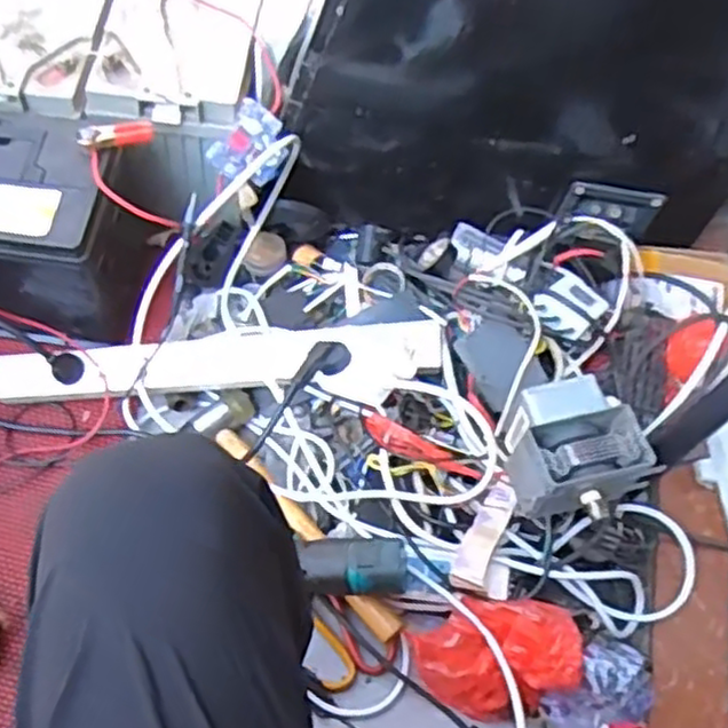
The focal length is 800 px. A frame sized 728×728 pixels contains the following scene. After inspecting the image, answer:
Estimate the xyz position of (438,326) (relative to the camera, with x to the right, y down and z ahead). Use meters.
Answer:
(0.072, -0.035, 0.844)

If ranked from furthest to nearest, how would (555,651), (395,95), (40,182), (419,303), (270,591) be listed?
1. (395,95)
2. (419,303)
3. (40,182)
4. (555,651)
5. (270,591)

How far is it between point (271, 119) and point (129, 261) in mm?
219

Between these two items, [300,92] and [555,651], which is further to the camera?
[300,92]

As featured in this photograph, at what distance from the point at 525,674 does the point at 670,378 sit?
1.172 feet

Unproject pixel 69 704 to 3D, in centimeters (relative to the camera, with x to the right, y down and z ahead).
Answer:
(-13.3, 15.5, 33.6)

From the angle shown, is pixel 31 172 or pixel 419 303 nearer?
pixel 31 172

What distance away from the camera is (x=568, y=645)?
70.2 cm

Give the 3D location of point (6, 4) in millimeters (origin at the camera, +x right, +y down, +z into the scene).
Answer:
(-384, -383, 851)

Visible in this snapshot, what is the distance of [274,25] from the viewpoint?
904mm

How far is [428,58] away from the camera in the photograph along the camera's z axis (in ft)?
3.175

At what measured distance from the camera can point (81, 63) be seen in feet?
2.744

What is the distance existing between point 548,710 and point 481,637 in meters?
0.089

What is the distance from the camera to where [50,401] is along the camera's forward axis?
2.753ft

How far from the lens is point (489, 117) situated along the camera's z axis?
964 millimetres

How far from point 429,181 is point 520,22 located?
18.1 centimetres

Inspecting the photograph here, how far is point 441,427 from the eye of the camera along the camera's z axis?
2.616ft

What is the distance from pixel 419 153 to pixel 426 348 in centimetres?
27.1

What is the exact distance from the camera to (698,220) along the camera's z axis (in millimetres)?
923

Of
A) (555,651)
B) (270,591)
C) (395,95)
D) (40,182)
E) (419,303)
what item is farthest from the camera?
(395,95)

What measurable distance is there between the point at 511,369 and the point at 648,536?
0.219m

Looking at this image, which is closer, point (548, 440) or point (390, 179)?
point (548, 440)

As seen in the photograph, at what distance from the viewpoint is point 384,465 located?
0.792 m
